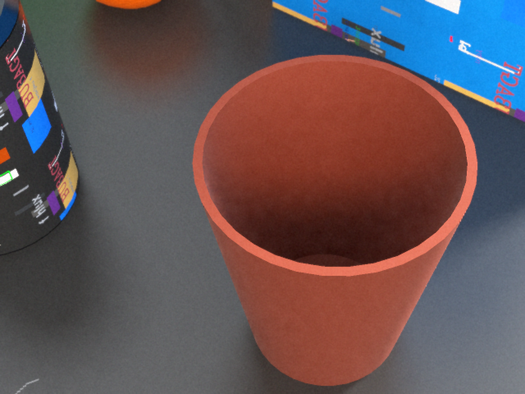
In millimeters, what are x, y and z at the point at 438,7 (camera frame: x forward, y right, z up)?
(377, 81, 87)

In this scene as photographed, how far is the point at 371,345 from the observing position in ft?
0.936

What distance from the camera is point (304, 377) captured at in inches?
12.35

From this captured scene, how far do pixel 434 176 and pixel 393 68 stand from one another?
0.128 feet

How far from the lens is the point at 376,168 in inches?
11.97

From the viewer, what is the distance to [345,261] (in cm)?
34.7

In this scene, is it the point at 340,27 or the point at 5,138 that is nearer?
the point at 5,138

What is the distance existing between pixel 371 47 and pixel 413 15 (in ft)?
0.124

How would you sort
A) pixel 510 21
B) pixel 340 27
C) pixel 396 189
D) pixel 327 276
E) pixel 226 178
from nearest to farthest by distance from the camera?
pixel 327 276
pixel 226 178
pixel 396 189
pixel 510 21
pixel 340 27

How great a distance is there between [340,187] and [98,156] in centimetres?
13.2

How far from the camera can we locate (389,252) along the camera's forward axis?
0.325 m

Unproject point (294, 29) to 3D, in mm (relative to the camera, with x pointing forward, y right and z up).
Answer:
(439, 17, 90)

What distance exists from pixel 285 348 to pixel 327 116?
84 mm

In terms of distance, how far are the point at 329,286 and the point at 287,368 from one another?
0.090 meters

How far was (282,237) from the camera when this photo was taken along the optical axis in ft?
1.095

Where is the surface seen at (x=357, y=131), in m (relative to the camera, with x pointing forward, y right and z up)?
(0.296, 0.034, 0.024)

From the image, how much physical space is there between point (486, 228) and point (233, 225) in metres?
0.127

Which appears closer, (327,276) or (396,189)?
(327,276)

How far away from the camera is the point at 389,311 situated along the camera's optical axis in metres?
0.260

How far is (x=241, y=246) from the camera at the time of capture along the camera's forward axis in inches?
9.16

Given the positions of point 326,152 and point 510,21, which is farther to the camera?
point 510,21

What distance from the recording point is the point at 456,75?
40.0 centimetres

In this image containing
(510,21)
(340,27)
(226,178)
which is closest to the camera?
(226,178)
